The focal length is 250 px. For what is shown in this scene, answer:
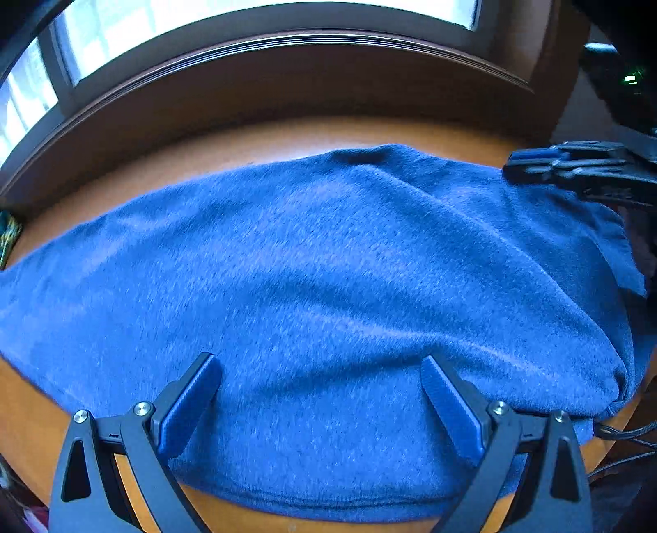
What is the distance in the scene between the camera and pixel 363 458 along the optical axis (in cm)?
11.0

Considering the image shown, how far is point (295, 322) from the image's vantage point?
14.2 centimetres

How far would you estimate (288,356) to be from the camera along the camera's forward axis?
0.13 m

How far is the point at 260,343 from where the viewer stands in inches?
5.38

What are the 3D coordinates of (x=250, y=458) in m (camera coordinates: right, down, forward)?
(-0.042, 0.102, 0.111)

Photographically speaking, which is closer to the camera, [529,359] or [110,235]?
[529,359]

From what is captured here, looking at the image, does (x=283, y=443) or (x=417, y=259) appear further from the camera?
(x=417, y=259)

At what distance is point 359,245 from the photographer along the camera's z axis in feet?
0.54

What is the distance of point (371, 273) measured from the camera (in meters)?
0.15

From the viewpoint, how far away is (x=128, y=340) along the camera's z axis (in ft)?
0.46

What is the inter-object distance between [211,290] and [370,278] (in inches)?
4.00

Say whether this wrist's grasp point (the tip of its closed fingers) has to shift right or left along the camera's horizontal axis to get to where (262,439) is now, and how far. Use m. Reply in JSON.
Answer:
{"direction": "left", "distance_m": 0.035}

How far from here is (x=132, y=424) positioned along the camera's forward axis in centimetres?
6.1

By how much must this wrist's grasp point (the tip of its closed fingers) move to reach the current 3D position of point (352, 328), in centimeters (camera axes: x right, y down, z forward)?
(1.5, -0.7, 0.8)

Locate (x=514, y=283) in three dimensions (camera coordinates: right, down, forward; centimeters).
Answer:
(13.5, 0.4, 14.3)

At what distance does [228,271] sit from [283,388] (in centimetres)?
8.2

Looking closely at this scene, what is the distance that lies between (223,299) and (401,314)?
10.9 cm

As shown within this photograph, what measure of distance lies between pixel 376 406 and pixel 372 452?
27 mm

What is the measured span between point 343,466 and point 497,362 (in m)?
0.11

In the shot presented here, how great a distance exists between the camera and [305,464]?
0.359 ft

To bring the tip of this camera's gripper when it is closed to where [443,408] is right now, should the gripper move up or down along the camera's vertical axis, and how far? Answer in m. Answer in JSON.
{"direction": "down", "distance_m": 0.026}

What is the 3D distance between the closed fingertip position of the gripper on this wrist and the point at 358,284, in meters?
0.04

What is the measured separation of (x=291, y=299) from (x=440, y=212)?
0.396 feet

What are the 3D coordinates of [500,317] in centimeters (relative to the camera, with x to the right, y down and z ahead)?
(11.6, 2.7, 13.7)
